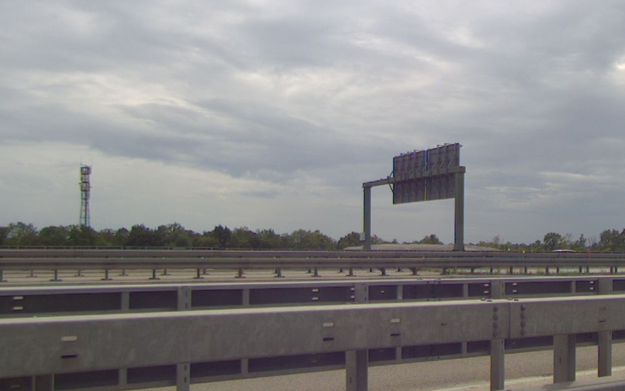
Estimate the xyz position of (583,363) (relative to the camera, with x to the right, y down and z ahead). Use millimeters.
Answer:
(3314, 1961, 7612)

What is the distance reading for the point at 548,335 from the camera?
11.6 ft

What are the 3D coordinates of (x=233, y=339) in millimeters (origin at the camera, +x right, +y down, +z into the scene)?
(-1074, 1913, 9164)

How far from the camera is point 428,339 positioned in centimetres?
294

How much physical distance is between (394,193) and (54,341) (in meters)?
50.0

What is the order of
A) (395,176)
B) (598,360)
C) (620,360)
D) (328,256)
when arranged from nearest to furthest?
1. (598,360)
2. (620,360)
3. (328,256)
4. (395,176)

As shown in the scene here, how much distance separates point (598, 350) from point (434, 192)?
4692 centimetres

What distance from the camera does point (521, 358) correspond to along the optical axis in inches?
313

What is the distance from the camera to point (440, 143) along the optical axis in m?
52.0

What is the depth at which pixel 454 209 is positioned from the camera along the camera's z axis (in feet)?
160

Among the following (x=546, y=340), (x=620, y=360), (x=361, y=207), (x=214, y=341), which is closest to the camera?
(x=546, y=340)

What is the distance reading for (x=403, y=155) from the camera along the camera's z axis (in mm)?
56973

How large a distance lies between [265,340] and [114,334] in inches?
87.4

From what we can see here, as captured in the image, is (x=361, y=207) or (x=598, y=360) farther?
(x=361, y=207)

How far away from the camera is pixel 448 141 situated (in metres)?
51.2

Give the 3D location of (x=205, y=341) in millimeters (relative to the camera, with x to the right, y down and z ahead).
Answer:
(-1443, 1925, 9134)

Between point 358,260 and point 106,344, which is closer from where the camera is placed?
point 106,344

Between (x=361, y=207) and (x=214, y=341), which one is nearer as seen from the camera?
(x=214, y=341)

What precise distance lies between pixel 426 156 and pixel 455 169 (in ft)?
16.9

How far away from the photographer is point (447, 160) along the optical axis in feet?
167

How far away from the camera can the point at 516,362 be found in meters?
7.76

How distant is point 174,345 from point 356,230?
53.4m

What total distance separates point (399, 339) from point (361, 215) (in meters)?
59.3
